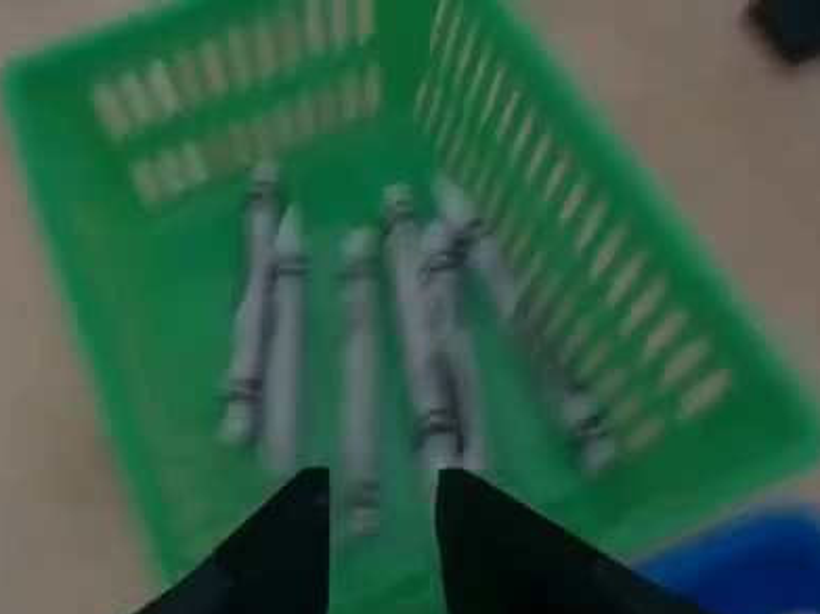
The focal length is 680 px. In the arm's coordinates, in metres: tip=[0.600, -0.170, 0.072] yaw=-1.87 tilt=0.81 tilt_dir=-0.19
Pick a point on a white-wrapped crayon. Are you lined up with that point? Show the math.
White-wrapped crayon: pixel (279, 441)
Where the gripper would land if it went straight down: (405, 564)
Gap right in the image ≈ -0.029 m
Gap up in the image ≈ 0.031 m
Image right, in the arm's axes = (cos(yaw), sin(yaw)) = (cos(-1.87), sin(-1.87)) = (-0.295, -0.956)
Image up, in the arm's axes = (-sin(yaw), cos(yaw)) = (0.956, -0.295)
Move = gap right * image right + gap up * image up = -0.029 * (-0.295, -0.956) + 0.031 * (0.956, -0.295) = (0.038, 0.019) m
Target = tip + move = (0.600, -0.170) + (0.038, 0.019) = (0.638, -0.151) m
Length of the move = sqrt(0.038^2 + 0.019^2) = 0.042 m
Lined up (within 0.02 m)? 0.042 >= 0.02, so no
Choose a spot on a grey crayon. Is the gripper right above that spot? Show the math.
Grey crayon: pixel (252, 323)
Where the gripper would land if it went straight down: (405, 564)
Gap right in the image ≈ -0.037 m
Gap up in the image ≈ 0.063 m
Image right, in the arm's axes = (cos(yaw), sin(yaw)) = (cos(-1.87), sin(-1.87)) = (-0.295, -0.956)
Image up, in the arm's axes = (-sin(yaw), cos(yaw)) = (0.956, -0.295)
Move = gap right * image right + gap up * image up = -0.037 * (-0.295, -0.956) + 0.063 * (0.956, -0.295) = (0.071, 0.017) m
Target = tip + move = (0.600, -0.170) + (0.071, 0.017) = (0.671, -0.153) m
Length of the move = sqrt(0.071^2 + 0.017^2) = 0.073 m
Lined up (within 0.02 m)? 0.073 >= 0.02, so no
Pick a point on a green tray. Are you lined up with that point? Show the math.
Green tray: pixel (378, 91)
Where the gripper would land if it went straight down: (405, 564)
Gap right in the image ≈ -0.001 m
Gap up in the image ≈ 0.125 m
Image right, in the arm's axes = (cos(yaw), sin(yaw)) = (cos(-1.87), sin(-1.87)) = (-0.295, -0.956)
Image up, in the arm's axes = (-sin(yaw), cos(yaw)) = (0.956, -0.295)
Move = gap right * image right + gap up * image up = -0.001 * (-0.295, -0.956) + 0.125 * (0.956, -0.295) = (0.120, -0.036) m
Target = tip + move = (0.600, -0.170) + (0.120, -0.036) = (0.720, -0.206) m
Length of the move = sqrt(0.120^2 + (-0.036)^2) = 0.125 m
Lined up (within 0.02 m)? 0.125 >= 0.02, so no
